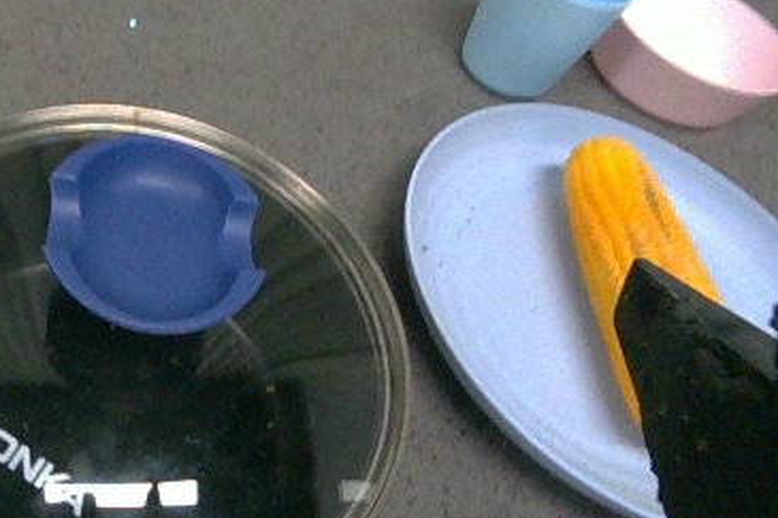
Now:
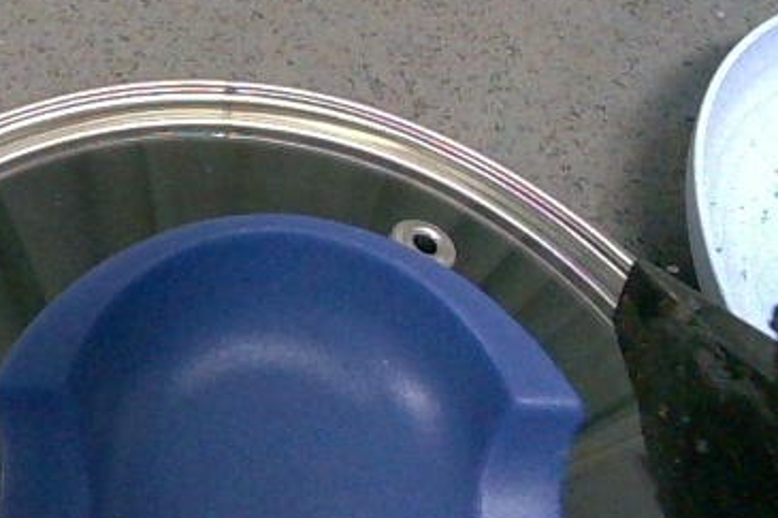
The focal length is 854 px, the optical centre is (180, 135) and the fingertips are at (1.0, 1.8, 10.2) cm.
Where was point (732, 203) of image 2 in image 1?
[440, 223]
